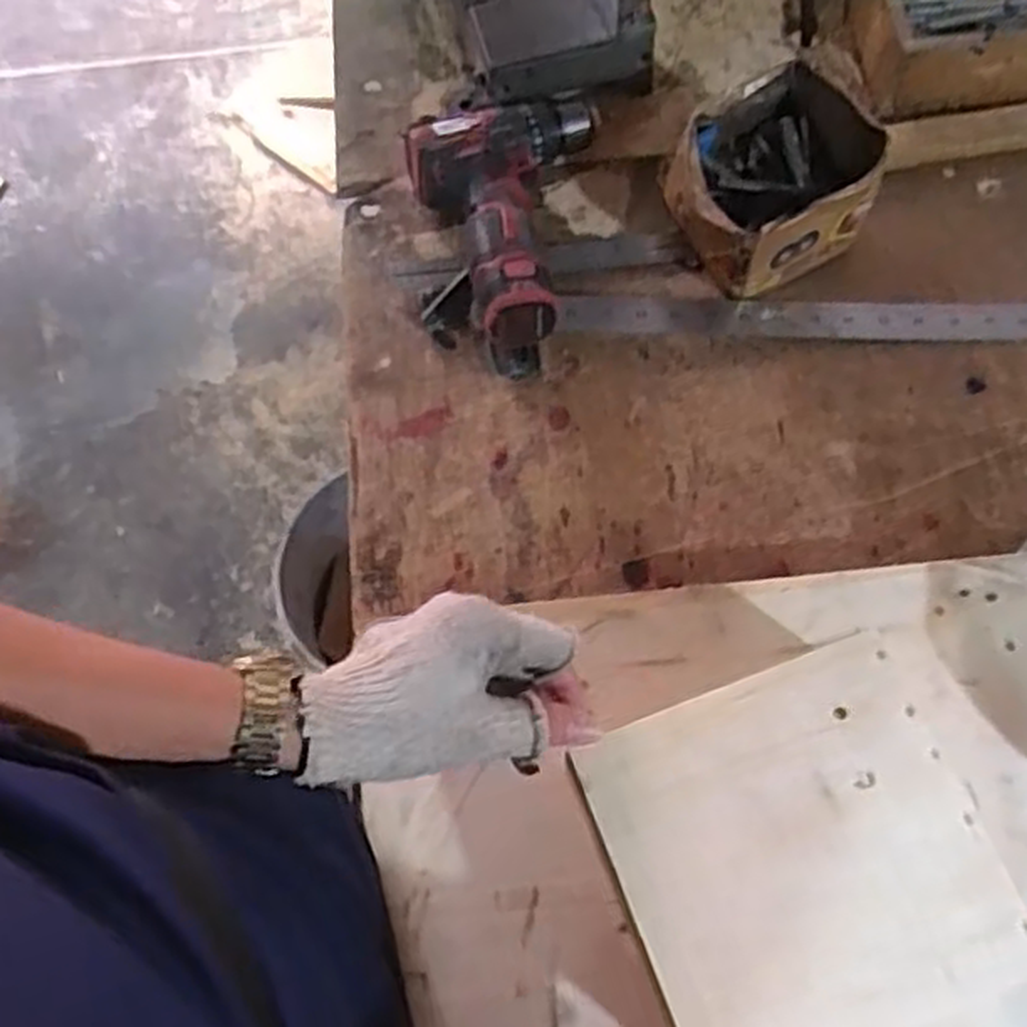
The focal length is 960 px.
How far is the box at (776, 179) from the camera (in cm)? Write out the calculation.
Edges: (685, 240), (880, 124)
True size ≈ 16.4 cm
Apparent size = √((880 − 685)² + (240 − 124)²) = 227 px
Depth = focal length × true size ÷ apparent size = 960 × 16.4 ÷ 227 = 69.4 cm
